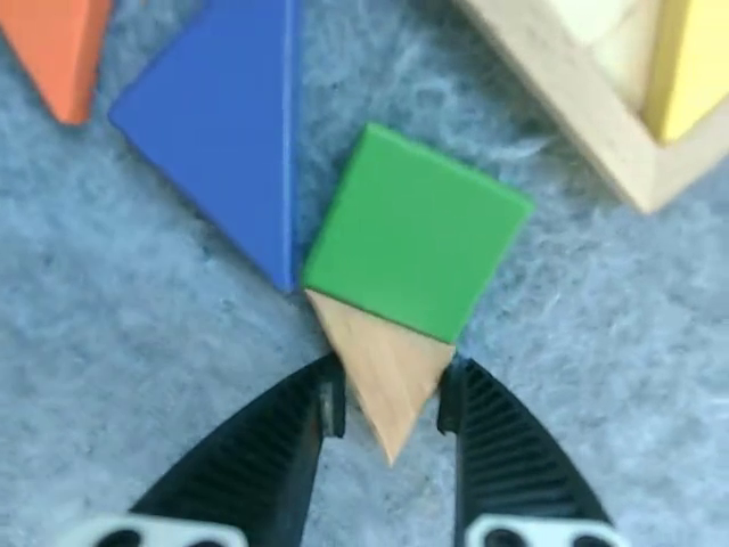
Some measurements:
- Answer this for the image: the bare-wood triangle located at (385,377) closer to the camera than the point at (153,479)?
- Yes
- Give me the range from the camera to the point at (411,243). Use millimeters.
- 99 millimeters
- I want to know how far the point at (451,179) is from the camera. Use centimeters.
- 9.5 centimeters
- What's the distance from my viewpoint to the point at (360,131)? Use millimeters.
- 94 millimeters
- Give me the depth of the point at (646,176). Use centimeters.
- 9.5 centimeters
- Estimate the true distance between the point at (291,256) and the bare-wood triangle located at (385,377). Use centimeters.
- 3.3 centimeters
